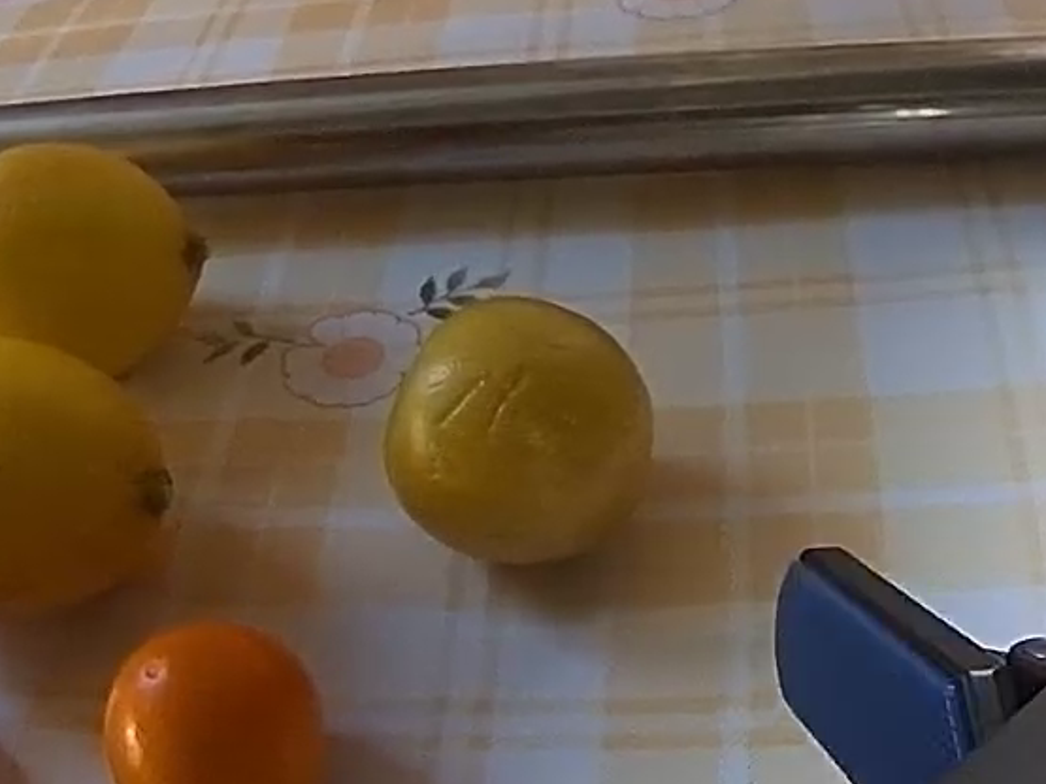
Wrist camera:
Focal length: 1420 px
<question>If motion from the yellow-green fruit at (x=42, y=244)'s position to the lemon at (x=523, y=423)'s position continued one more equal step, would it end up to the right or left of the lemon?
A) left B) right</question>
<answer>B)</answer>
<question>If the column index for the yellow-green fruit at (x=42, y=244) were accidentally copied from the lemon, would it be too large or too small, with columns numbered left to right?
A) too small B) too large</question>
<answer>B)</answer>
